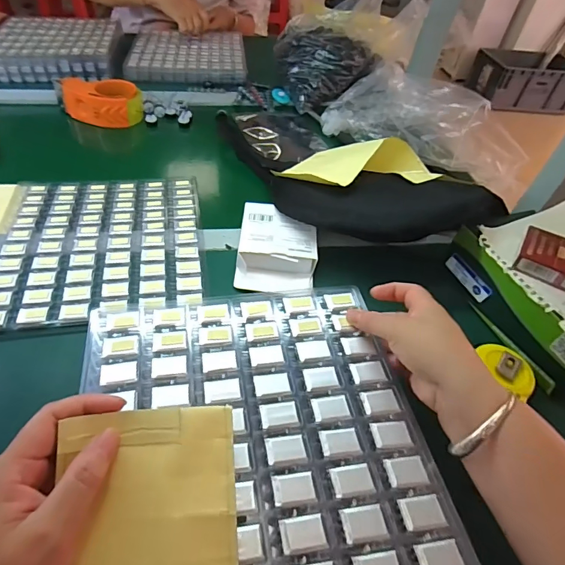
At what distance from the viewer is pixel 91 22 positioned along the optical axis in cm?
90.4

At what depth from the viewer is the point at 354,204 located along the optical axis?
0.547 metres

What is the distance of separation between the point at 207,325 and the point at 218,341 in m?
0.020

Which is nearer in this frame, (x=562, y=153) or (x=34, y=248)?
(x=34, y=248)

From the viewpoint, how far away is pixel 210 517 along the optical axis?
25.4 centimetres

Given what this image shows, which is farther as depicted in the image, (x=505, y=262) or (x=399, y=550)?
(x=505, y=262)

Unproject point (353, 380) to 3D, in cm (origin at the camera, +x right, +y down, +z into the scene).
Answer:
(6.0, 8.3, 37.0)

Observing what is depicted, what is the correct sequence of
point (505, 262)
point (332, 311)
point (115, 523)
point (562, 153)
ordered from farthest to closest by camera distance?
point (562, 153) > point (505, 262) > point (332, 311) > point (115, 523)

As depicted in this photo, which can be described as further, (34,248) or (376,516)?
(34,248)

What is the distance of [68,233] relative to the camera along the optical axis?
1.676 feet

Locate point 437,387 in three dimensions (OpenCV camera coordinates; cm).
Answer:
(11.7, 7.8, 33.2)

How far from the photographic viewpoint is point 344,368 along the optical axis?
0.377m

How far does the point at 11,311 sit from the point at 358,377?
371 millimetres

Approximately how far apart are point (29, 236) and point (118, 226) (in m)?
0.113

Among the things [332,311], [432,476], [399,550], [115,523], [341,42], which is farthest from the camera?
[341,42]

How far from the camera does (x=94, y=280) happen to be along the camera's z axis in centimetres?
47.1

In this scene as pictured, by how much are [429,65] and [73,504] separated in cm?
92.2

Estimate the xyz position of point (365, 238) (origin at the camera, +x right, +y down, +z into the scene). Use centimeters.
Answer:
(11.7, -6.4, 58.8)

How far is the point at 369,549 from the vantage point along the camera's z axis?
0.967ft

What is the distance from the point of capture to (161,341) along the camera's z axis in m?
0.369

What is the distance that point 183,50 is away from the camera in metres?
0.898

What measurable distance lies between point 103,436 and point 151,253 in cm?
28.9

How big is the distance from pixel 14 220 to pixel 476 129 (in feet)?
4.261
